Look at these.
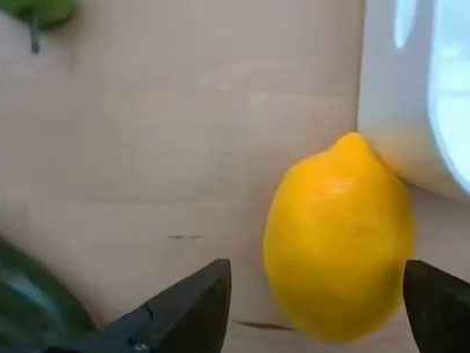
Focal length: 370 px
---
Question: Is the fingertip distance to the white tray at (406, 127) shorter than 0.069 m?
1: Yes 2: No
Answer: 1

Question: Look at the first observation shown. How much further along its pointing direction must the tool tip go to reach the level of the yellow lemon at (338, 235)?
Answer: 0.010 m

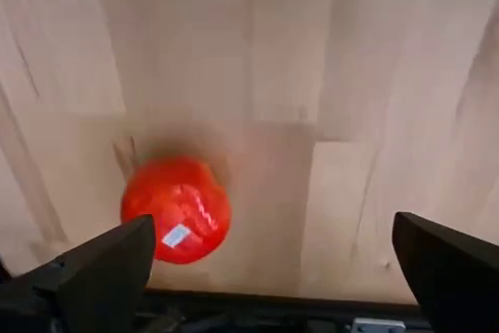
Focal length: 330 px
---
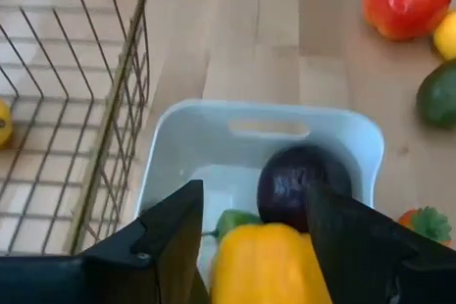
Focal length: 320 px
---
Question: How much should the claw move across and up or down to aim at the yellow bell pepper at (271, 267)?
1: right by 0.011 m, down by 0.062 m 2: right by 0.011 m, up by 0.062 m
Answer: 1

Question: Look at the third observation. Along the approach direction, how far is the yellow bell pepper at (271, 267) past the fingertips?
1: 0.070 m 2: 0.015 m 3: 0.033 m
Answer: 3

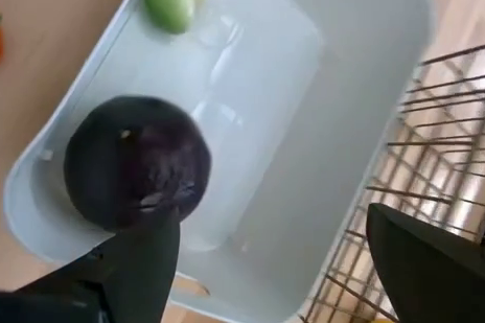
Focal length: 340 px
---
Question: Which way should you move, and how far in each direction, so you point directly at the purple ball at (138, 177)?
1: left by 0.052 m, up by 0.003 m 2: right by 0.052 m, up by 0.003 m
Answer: 1

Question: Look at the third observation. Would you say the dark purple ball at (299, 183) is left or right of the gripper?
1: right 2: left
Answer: 1

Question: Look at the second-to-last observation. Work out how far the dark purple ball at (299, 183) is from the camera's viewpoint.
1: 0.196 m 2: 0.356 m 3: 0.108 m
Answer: 1

